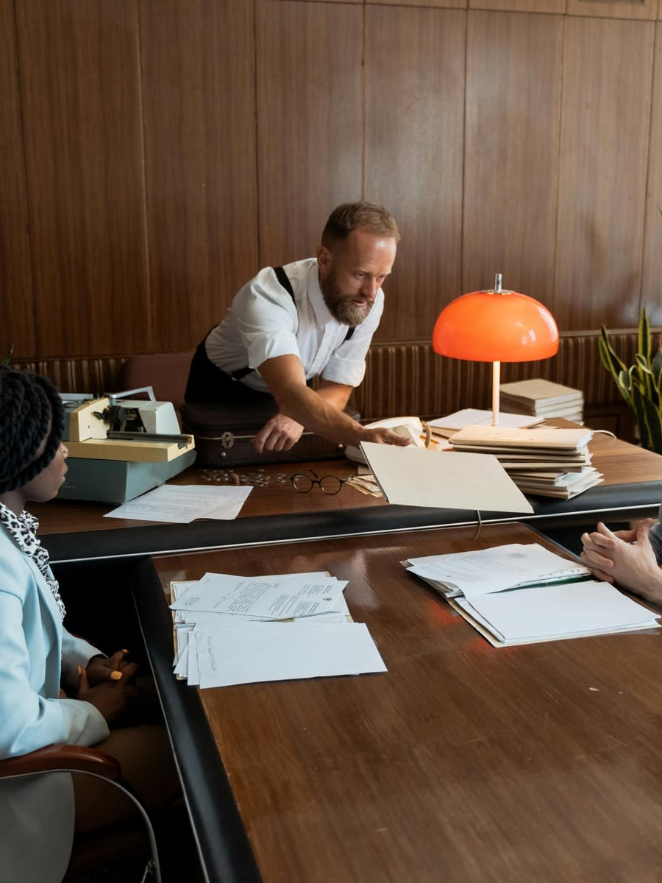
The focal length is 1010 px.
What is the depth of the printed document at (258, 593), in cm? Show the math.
Edges: (171, 605), (345, 603)
Physical span: about 32.9 cm
Apparent span = sqrt((345 - 171)^2 + (605 - 603)^2) = 174 px
Depth = focal length * physical span / apparent span = 1010 * 32.9 / 174 = 191.0 cm
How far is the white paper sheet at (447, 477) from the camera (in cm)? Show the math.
Edges: (360, 443), (533, 512)
Physical span: about 41.6 cm
Apparent span = sqrt((533 - 360)^2 + (512 - 443)^2) = 186 px
Depth = focal length * physical span / apparent span = 1010 * 41.6 / 186 = 225.9 cm
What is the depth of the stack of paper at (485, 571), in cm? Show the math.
Edges: (403, 562), (590, 574)
Physical span: about 37.7 cm
Apparent span = sqrt((590 - 403)^2 + (574 - 562)^2) = 187 px
Depth = focal length * physical span / apparent span = 1010 * 37.7 / 187 = 203.6 cm
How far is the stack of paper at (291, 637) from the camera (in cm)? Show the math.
Edges: (172, 664), (375, 646)
Physical span: about 35.3 cm
Apparent span = sqrt((375 - 172)^2 + (664 - 646)^2) = 204 px
Depth = focal length * physical span / apparent span = 1010 * 35.3 / 204 = 174.8 cm
